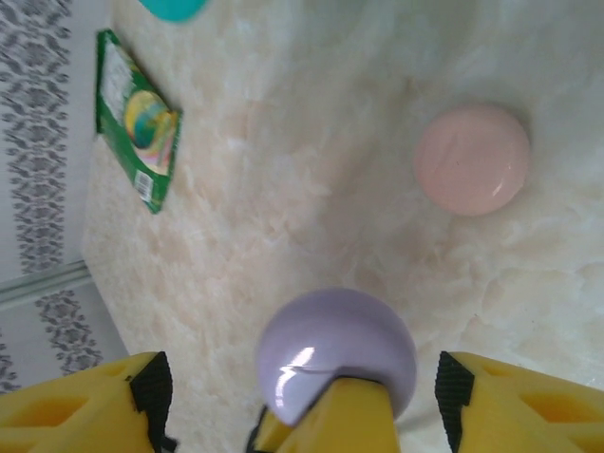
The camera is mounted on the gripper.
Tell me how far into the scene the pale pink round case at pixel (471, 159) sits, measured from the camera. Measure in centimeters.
Close to 15.7cm.
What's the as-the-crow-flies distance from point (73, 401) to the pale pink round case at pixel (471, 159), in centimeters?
Best guess: 15.7cm.
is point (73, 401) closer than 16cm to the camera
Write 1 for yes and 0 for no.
1
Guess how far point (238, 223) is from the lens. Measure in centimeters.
33.2cm from the camera.
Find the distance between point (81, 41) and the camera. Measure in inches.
About 16.8in.
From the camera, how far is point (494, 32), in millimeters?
Roughly 158mm.
